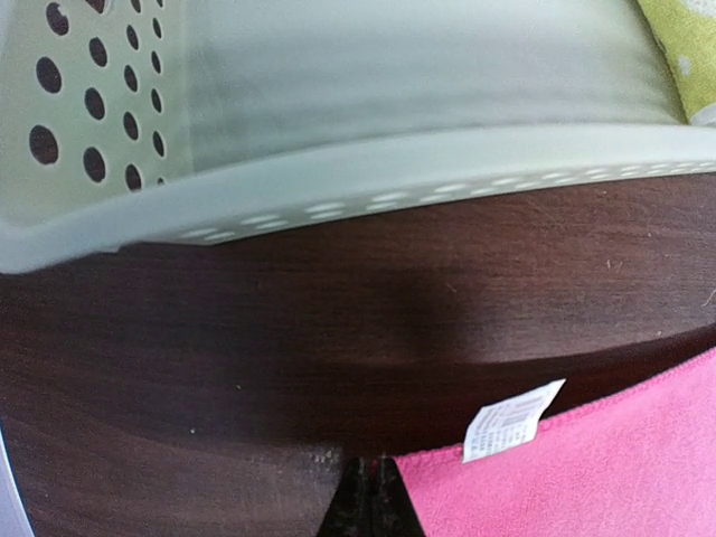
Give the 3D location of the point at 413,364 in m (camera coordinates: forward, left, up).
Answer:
(0.123, -0.015, -0.028)

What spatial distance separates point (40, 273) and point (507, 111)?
191mm

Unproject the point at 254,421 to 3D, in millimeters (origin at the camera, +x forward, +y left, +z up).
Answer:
(119, 39, -48)

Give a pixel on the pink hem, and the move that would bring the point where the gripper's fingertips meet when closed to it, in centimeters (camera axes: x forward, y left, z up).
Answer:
[582,481], offset (2.8, -8.6, -2.9)

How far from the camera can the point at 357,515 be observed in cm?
6.5

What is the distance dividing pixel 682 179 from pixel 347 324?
0.169 metres

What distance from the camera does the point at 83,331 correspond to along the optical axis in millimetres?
114

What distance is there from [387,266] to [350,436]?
59 millimetres

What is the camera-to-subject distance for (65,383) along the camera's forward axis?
113 millimetres

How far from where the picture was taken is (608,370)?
0.129m

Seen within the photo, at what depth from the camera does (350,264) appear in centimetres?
12.1

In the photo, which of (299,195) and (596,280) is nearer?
(299,195)

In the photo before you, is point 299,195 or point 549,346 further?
point 549,346

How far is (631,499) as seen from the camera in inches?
4.79

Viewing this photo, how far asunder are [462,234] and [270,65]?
89 millimetres

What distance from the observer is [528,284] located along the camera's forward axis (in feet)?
0.412

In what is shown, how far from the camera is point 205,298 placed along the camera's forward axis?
0.117 meters
